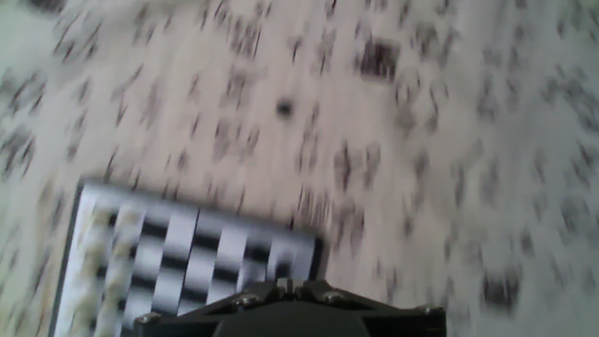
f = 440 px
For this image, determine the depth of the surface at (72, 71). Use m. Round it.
0.39 m
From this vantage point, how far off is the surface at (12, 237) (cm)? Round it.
40 cm
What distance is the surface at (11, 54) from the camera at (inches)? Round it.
16 in
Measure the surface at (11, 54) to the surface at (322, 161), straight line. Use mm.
296 mm
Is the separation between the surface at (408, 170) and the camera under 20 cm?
No
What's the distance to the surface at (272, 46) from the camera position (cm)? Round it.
39 cm
